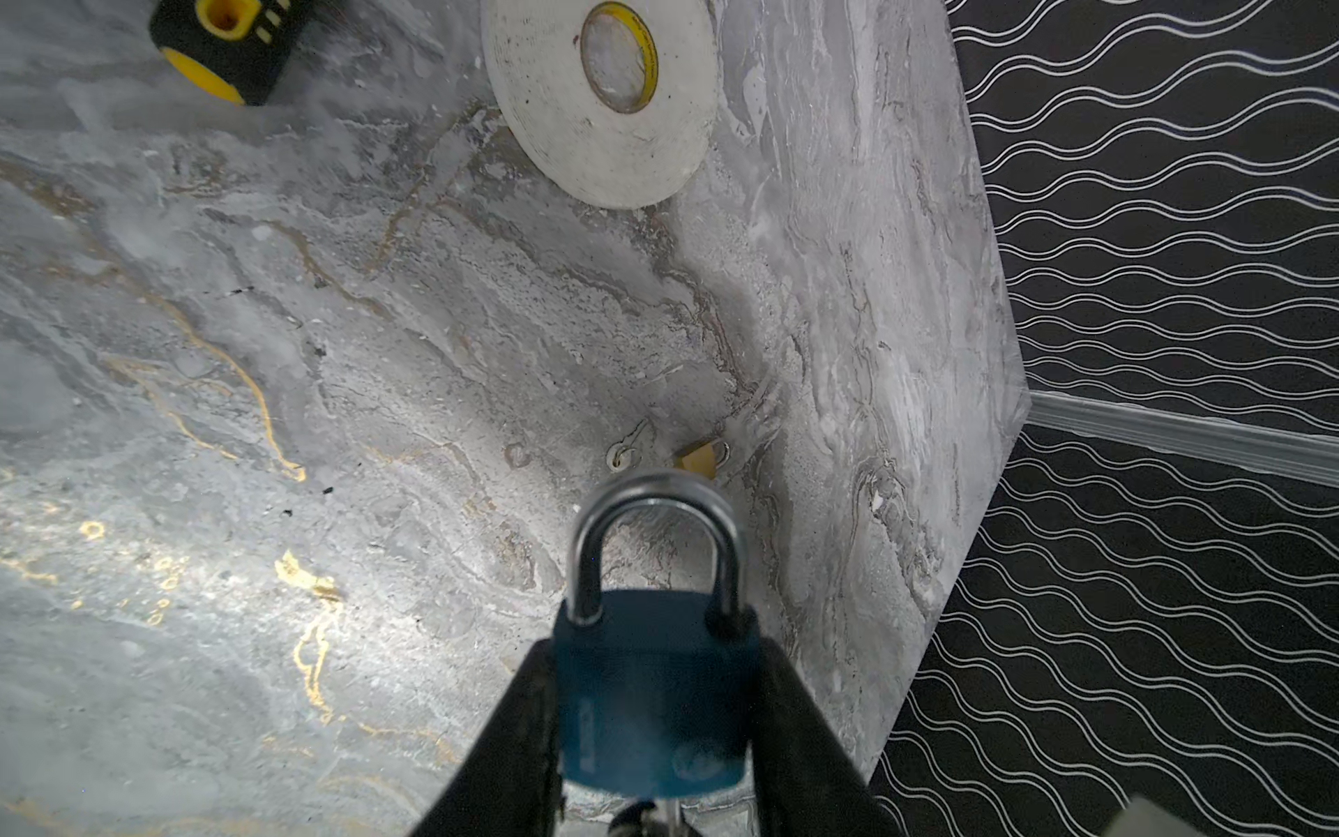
Assuming the axes x right, y down, z forward, what is the location of the blue padlock in millimetres relative to the camera? (-1, 41, 79)
in camera coordinates (x right, y down, z forward), what is the position of the white tape roll? use millimetres. (-18, -102, 222)
What is the 3D position of the silver shackle relative to the camera, given as x, y, z in millimetres with axes x right, y down, z forward? (1, 15, 78)
